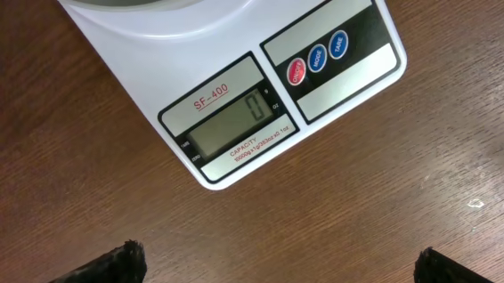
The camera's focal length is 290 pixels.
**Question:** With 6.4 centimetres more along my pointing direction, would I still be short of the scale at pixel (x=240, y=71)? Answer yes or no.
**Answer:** Yes

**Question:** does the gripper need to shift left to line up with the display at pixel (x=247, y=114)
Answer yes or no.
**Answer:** Yes

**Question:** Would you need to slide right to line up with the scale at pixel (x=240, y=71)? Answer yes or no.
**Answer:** No

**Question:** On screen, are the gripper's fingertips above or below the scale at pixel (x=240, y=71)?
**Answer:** Below

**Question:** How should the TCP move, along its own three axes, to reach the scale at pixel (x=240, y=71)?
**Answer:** Left 0.025 metres, up 0.045 metres, forward 0.103 metres

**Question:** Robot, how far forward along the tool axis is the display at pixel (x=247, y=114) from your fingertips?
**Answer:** Roughly 0.100 metres

